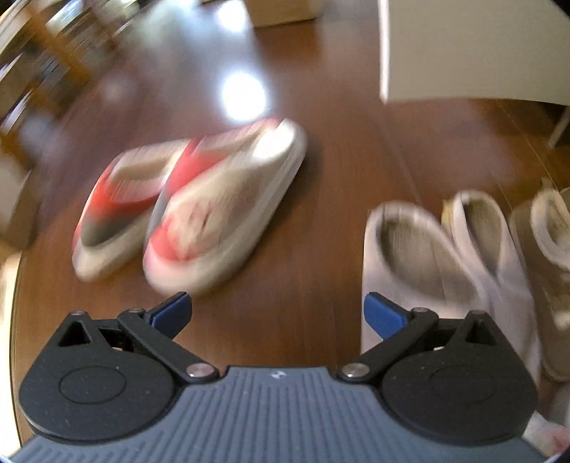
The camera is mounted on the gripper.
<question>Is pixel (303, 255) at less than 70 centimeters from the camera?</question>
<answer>yep</answer>
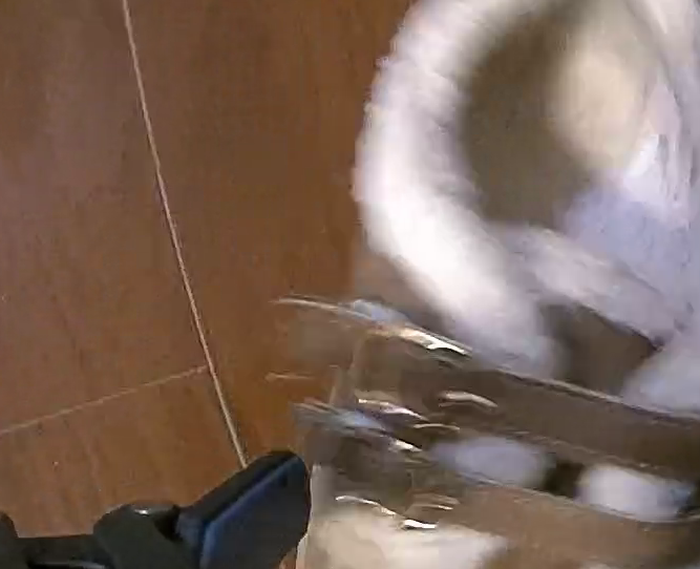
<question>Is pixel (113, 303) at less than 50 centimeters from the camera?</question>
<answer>yep</answer>
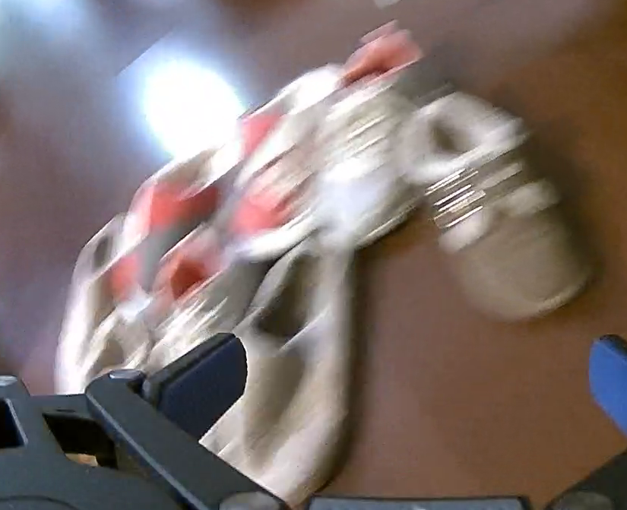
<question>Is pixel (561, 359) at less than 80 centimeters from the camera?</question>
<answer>yep</answer>
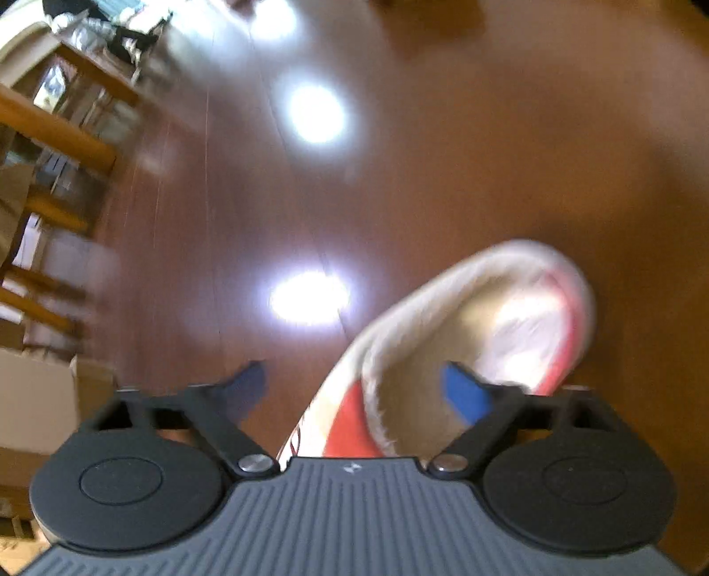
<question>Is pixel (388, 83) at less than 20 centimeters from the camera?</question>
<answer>nope</answer>
